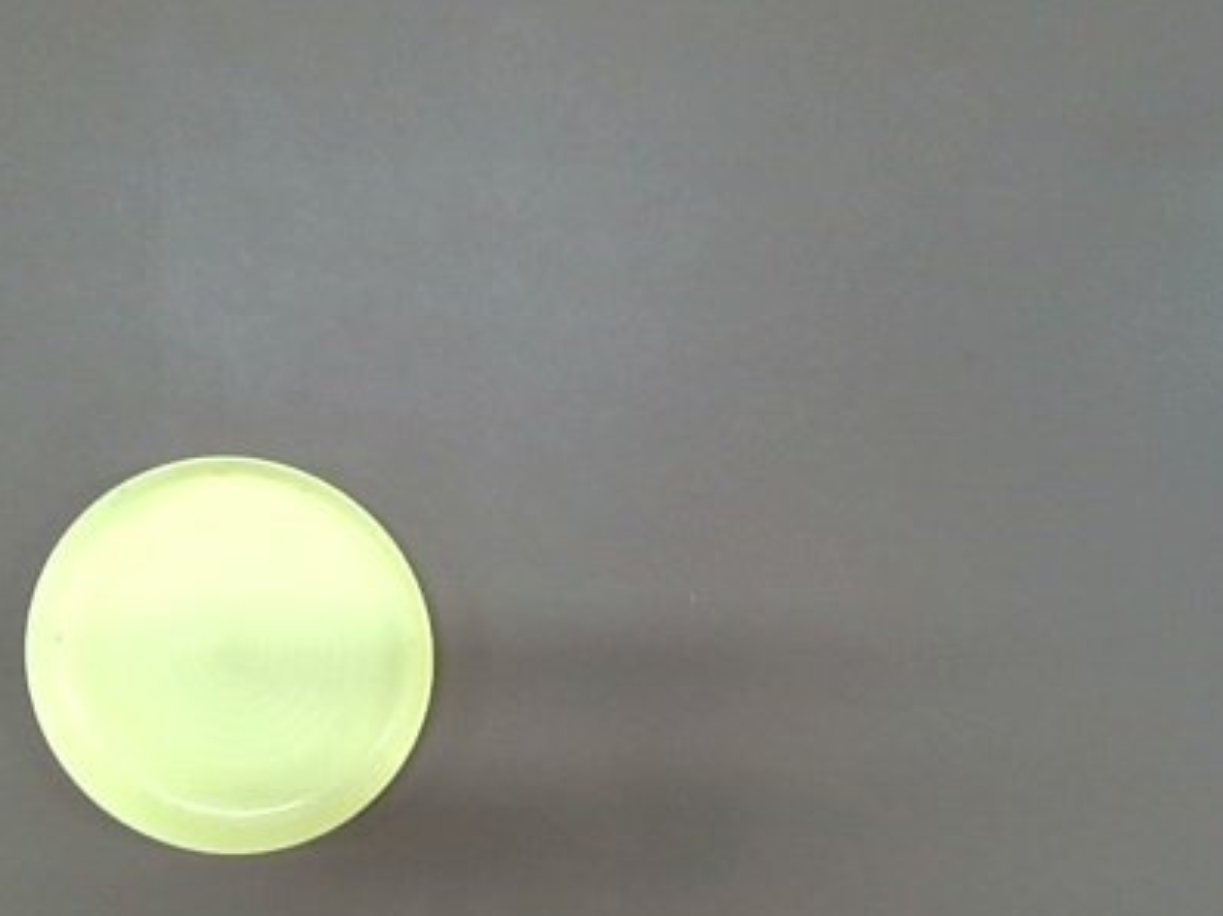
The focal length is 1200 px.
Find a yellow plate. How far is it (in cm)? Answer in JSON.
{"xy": [230, 651], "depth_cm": 56.0}
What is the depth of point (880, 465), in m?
0.558
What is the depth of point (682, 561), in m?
0.562
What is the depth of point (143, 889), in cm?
57.9
